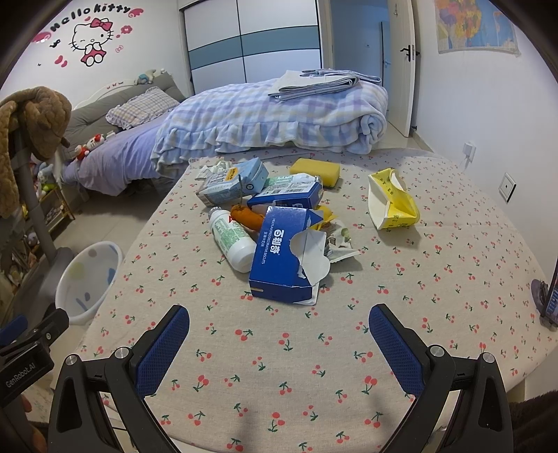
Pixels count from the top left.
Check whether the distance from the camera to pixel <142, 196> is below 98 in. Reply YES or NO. YES
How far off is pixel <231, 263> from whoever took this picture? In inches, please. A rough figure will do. 10 in
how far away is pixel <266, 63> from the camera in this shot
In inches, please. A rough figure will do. 69 in
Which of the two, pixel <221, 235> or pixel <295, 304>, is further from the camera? Pixel <221, 235>
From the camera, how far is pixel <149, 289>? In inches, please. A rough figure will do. 9 in
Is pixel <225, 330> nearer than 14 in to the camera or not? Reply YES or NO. YES
